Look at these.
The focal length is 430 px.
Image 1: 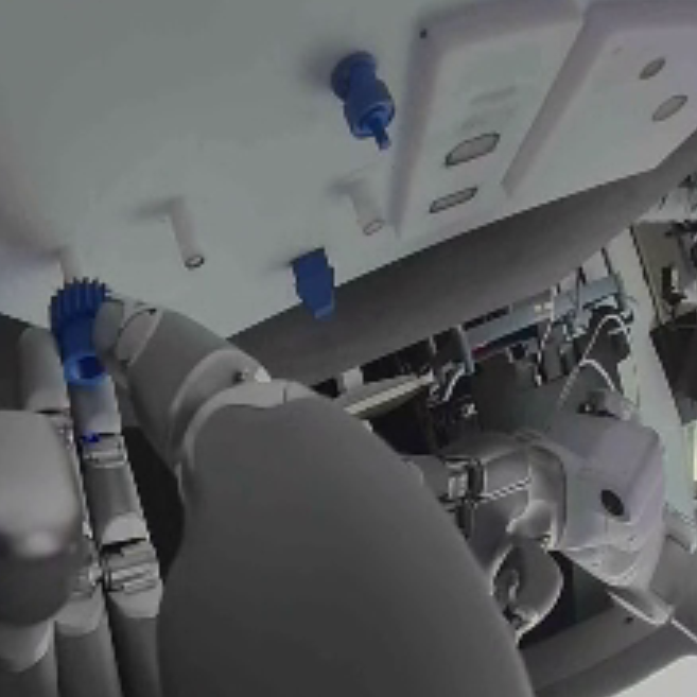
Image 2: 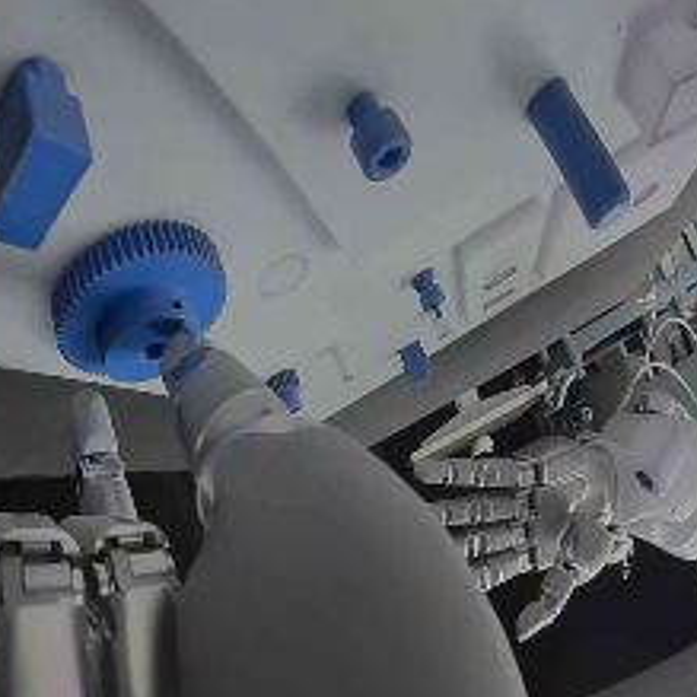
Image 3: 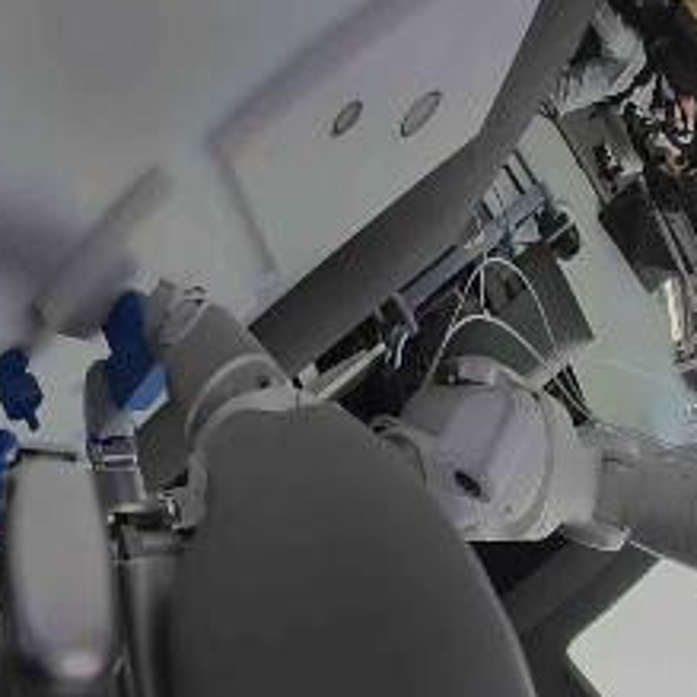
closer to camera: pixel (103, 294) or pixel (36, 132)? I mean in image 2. pixel (36, 132)
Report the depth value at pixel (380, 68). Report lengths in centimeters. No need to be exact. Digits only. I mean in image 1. 12
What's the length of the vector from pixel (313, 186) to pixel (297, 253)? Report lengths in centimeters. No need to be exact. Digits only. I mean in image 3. 6
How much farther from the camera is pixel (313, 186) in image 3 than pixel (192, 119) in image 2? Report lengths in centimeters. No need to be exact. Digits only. 7
